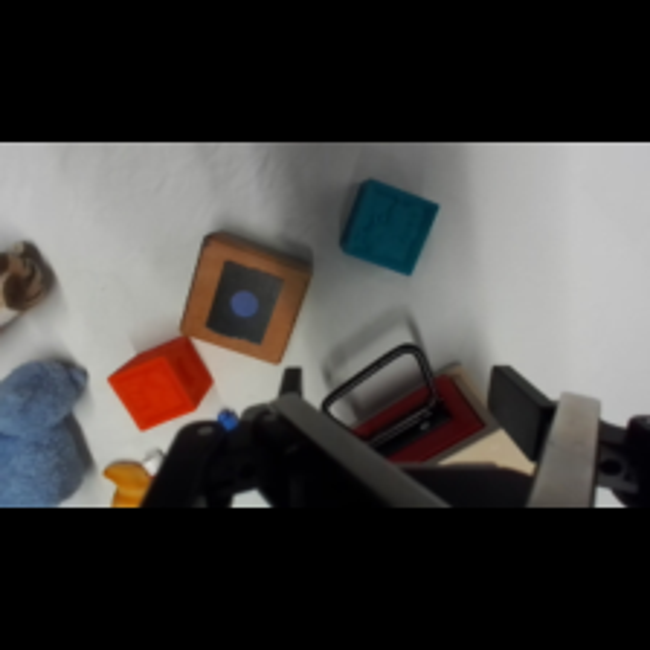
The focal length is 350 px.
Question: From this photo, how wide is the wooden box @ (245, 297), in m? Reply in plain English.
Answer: Roughly 0.085 m.

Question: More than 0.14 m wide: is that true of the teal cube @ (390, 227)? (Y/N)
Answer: N

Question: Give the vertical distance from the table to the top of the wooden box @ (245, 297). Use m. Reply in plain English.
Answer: Its top is 0.040 m up.

